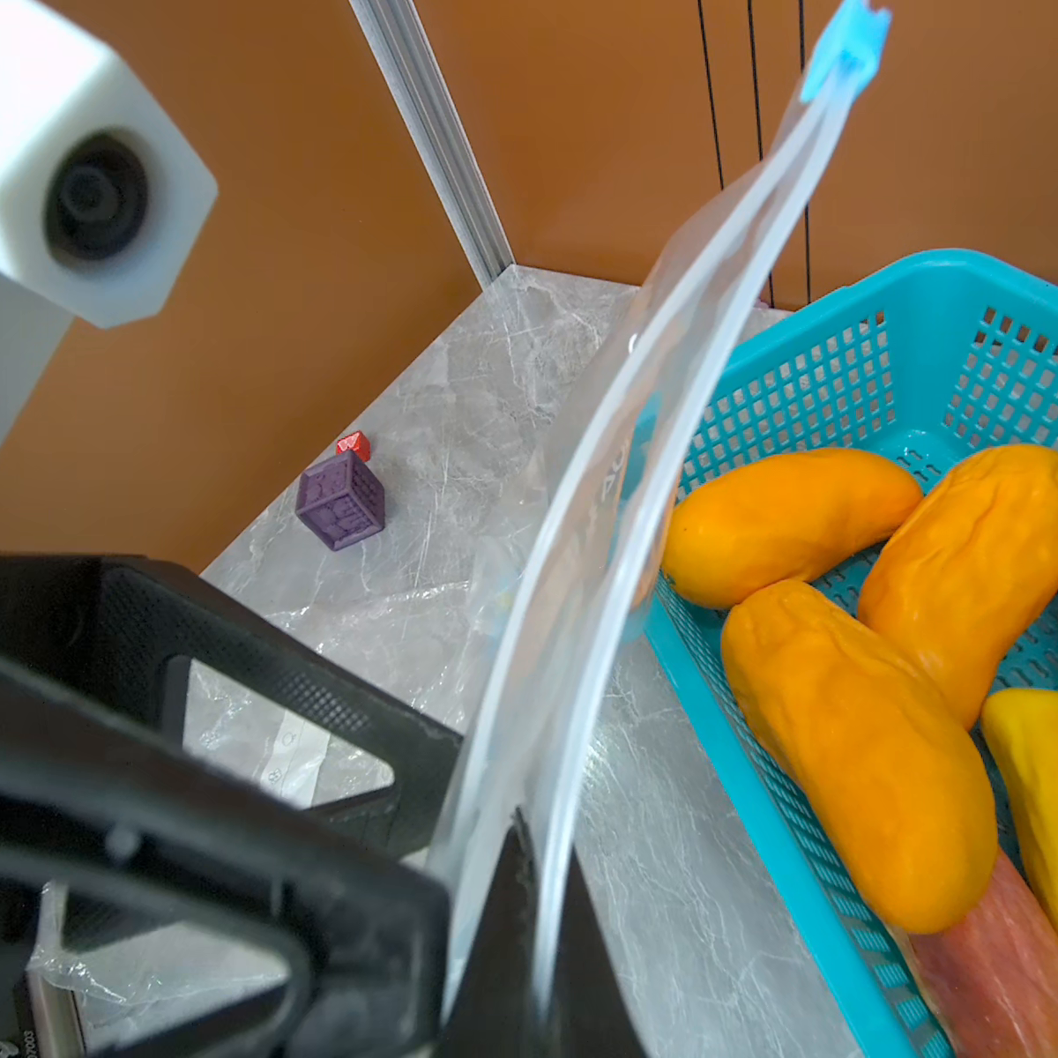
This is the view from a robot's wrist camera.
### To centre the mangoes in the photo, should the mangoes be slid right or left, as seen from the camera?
left

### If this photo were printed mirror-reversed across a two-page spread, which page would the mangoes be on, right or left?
left

